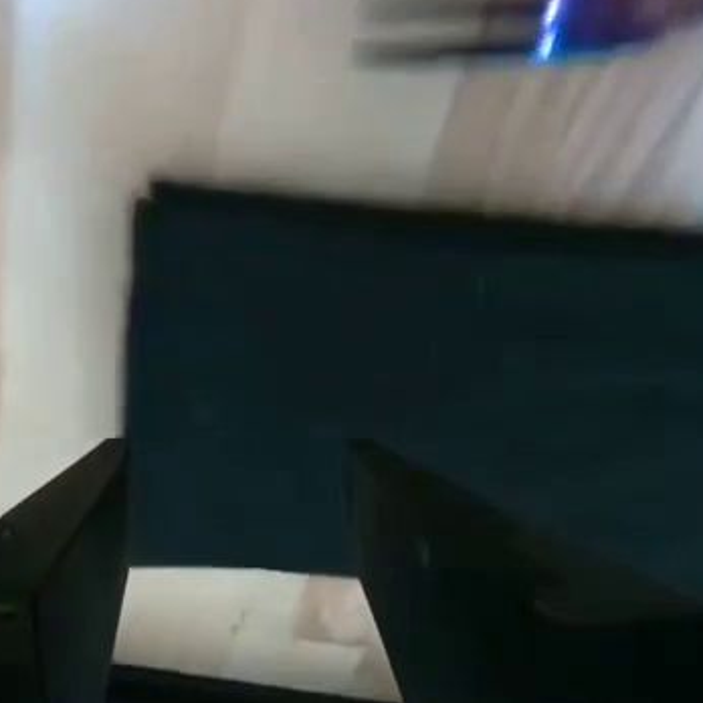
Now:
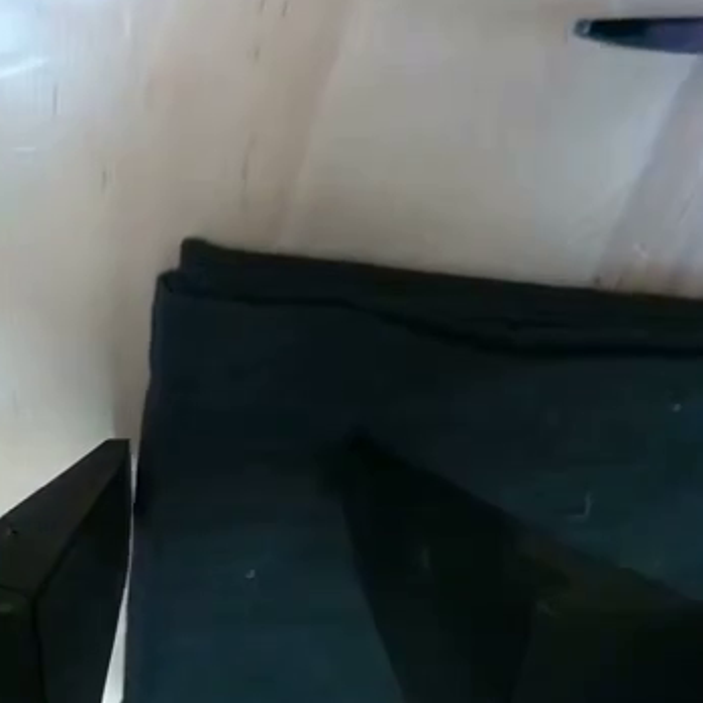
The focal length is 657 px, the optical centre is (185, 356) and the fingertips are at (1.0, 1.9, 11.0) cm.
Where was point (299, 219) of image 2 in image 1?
[225, 166]
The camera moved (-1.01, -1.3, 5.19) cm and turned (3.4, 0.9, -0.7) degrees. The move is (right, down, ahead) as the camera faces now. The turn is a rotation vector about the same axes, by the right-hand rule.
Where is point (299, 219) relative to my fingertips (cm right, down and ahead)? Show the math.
Match in image 1: (225, 166)
Lens distortion: small
Without the rotation = (225, 166) rotated by (-3.4, -0.9, 0.7) degrees = (216, 208)
Parallax in x = 216 - 299 = -83 px
Pixels from centre = 216 - 185 = 31 px
Depth = (focal length × move right - pixels from centre × move ahead) / parallax = (657 × (-1.01) - 31 × 5.19) / (-83) = (-663.57 - 160.89) / (-83) = -824.46 / (-83) = 9.9 cm
Right of the camera = (x - centre x) × depth / focal length = (299 - 185) × 9.9 / 657 = 1.7 cm
Down from the camera = (y - centre y) × depth / focal length = (219 - 356) × 9.9 / 657 = -2.1 cm
From the fingertips = (right, down, depth) - fingertips = (1.7, -2.1, 9.9) - (1.0, 1.9, 11.0) = (0.7, -4.0, -1.1) cm
Would the fingertips close on that exact spot? no
